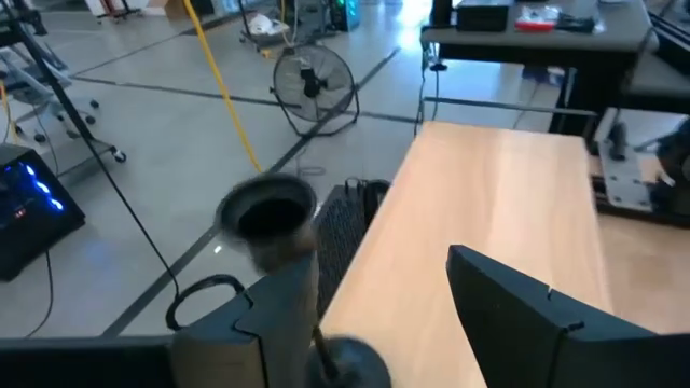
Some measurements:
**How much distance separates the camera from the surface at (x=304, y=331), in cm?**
8.8cm

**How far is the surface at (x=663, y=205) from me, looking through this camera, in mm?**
485mm

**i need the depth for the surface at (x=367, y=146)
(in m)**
2.344m

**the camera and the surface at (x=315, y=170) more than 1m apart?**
Yes

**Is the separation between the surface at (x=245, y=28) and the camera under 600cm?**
Yes

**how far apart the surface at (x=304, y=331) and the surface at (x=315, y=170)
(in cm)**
210.1cm

